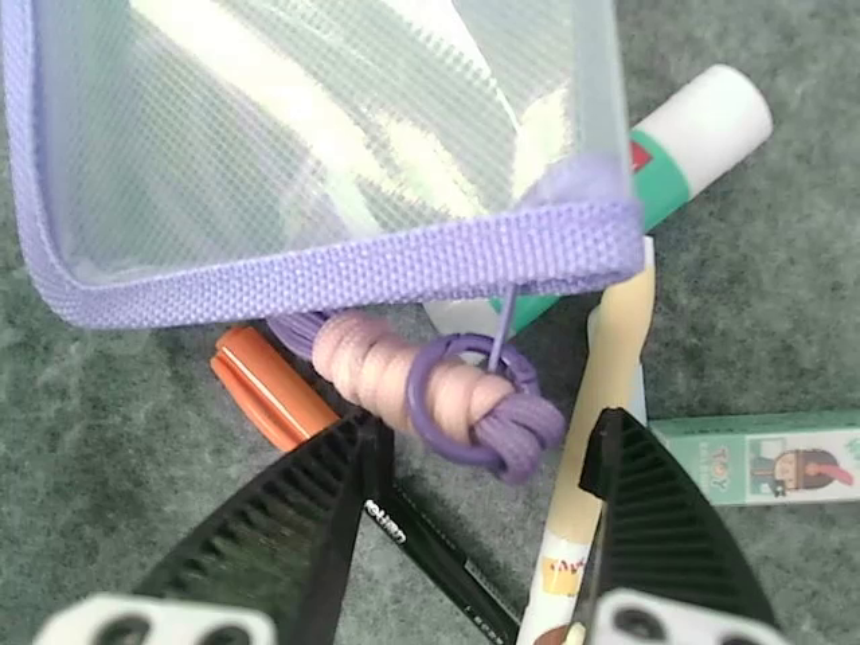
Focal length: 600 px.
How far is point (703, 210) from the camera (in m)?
0.140
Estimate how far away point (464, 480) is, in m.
0.151
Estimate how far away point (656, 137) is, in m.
0.123
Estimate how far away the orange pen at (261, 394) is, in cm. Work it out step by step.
Real span ≈ 1.5 cm
Edges: (244, 411), (291, 367)
Apparent span = √((291 − 244)² + (411 − 367)²) = 64 px
Depth = focal length × real span ÷ apparent span = 600 × 1.5 ÷ 64 = 14.1 cm
